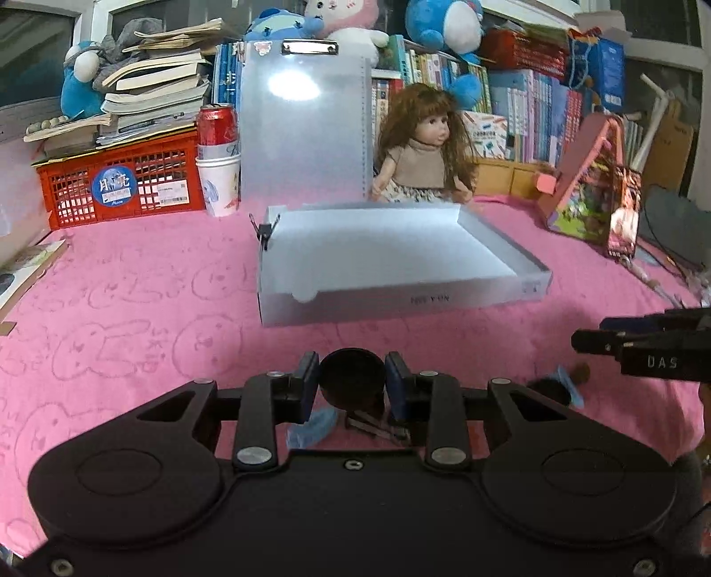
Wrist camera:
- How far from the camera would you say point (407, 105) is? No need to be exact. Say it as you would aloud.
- forty-eight centimetres
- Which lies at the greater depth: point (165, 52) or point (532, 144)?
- point (532, 144)
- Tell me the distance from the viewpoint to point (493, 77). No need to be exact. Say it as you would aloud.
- sixty-four centimetres
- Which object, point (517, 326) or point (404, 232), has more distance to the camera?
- point (404, 232)
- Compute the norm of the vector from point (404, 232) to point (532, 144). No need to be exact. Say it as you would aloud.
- forty-eight centimetres
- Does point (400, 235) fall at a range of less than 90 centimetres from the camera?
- yes
